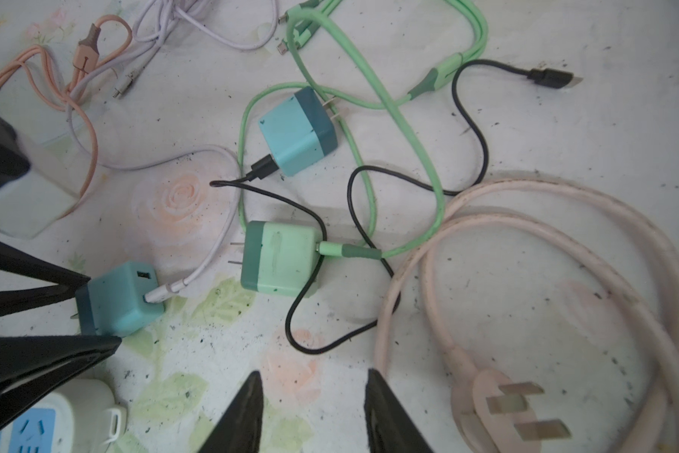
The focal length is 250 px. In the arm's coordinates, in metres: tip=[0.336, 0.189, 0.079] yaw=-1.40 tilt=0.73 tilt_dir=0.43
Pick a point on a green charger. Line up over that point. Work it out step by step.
Green charger: at (281, 261)
Where the gripper would land: (336, 351)
Error right in the image ≈ -0.028 m
Error up in the image ≈ 0.050 m
Image right, in the arm's axes = (cos(yaw), sin(yaw)) = (cos(-1.40), sin(-1.40)) = (0.170, -0.985)
Image up, in the arm's axes = (-sin(yaw), cos(yaw)) = (0.985, 0.170)
Move = error right · image right + error up · image up = -0.028 · (0.170, -0.985) + 0.050 · (0.985, 0.170) = (0.044, 0.036) m
Target = tip + move = (0.336, 0.189) + (0.044, 0.036) = (0.380, 0.225) m
Length of the move = √(0.044² + 0.036²) = 0.057 m
Lined up to begin with (within 0.02 m)? 0.057 ≥ 0.02, so no
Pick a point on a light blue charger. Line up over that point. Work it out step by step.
Light blue charger: at (297, 131)
Where the gripper would land: (336, 351)
Error right in the image ≈ -0.019 m
Error up in the image ≈ 0.132 m
Image right, in the arm's axes = (cos(yaw), sin(yaw)) = (cos(-1.40), sin(-1.40)) = (0.170, -0.985)
Image up, in the arm's axes = (-sin(yaw), cos(yaw)) = (0.985, 0.170)
Move = error right · image right + error up · image up = -0.019 · (0.170, -0.985) + 0.132 · (0.985, 0.170) = (0.127, 0.041) m
Target = tip + move = (0.336, 0.189) + (0.127, 0.041) = (0.463, 0.230) m
Length of the move = √(0.127² + 0.041²) = 0.133 m
Lined up to begin with (within 0.02 m)? 0.133 ≥ 0.02, so no
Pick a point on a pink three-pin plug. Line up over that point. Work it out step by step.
Pink three-pin plug: at (508, 411)
Where the gripper would land: (336, 351)
Error right in the image ≈ 0.080 m
Error up in the image ≈ -0.017 m
Image right, in the arm's axes = (cos(yaw), sin(yaw)) = (cos(-1.40), sin(-1.40)) = (0.170, -0.985)
Image up, in the arm's axes = (-sin(yaw), cos(yaw)) = (0.985, 0.170)
Move = error right · image right + error up · image up = 0.080 · (0.170, -0.985) + (-0.017) · (0.985, 0.170) = (-0.003, -0.082) m
Target = tip + move = (0.336, 0.189) + (-0.003, -0.082) = (0.333, 0.107) m
Length of the move = √((-0.003)² + (-0.082)²) = 0.082 m
Lined up to begin with (within 0.02 m)? 0.082 ≥ 0.02, so no
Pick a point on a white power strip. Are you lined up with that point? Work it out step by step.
White power strip: at (37, 424)
Where the gripper would land: (336, 351)
Error right in the image ≈ -0.190 m
Error up in the image ≈ -0.041 m
Image right, in the arm's axes = (cos(yaw), sin(yaw)) = (cos(-1.40), sin(-1.40)) = (0.170, -0.985)
Image up, in the arm's axes = (-sin(yaw), cos(yaw)) = (0.985, 0.170)
Move = error right · image right + error up · image up = -0.190 · (0.170, -0.985) + (-0.041) · (0.985, 0.170) = (-0.073, 0.180) m
Target = tip + move = (0.336, 0.189) + (-0.073, 0.180) = (0.263, 0.369) m
Length of the move = √((-0.073)² + 0.180²) = 0.194 m
Lined up (within 0.02 m)? 0.194 ≥ 0.02, so no
